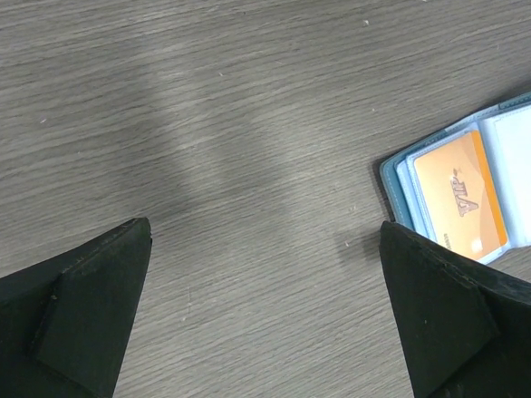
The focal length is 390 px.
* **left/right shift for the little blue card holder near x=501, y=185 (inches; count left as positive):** -6.3
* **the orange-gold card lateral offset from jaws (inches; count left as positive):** -4.8
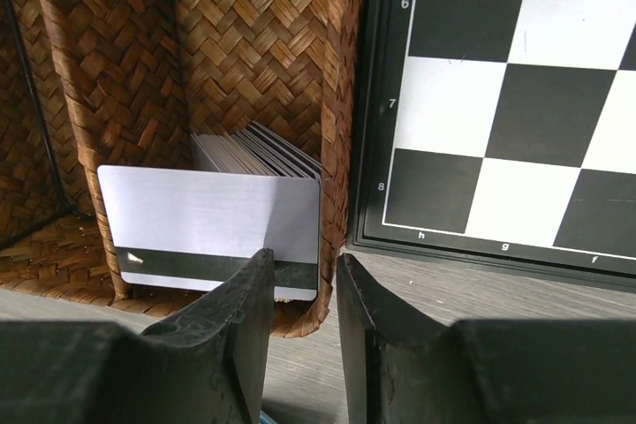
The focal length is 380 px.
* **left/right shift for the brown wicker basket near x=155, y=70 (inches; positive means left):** +3.1
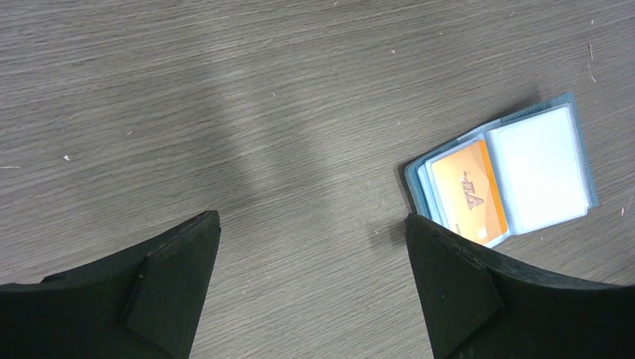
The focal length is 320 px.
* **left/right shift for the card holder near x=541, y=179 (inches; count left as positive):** -7.3
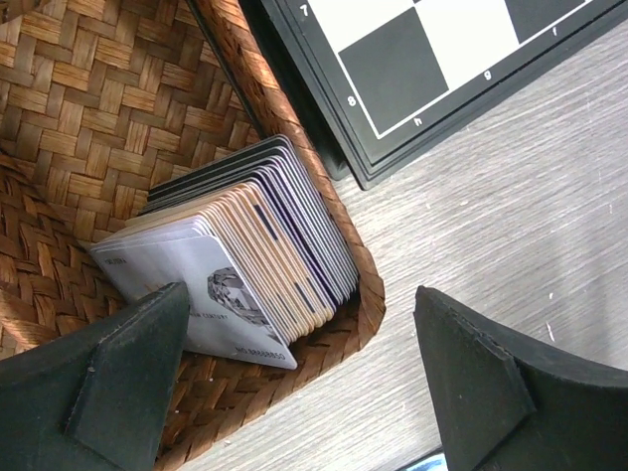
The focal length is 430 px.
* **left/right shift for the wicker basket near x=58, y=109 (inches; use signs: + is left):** +3.7
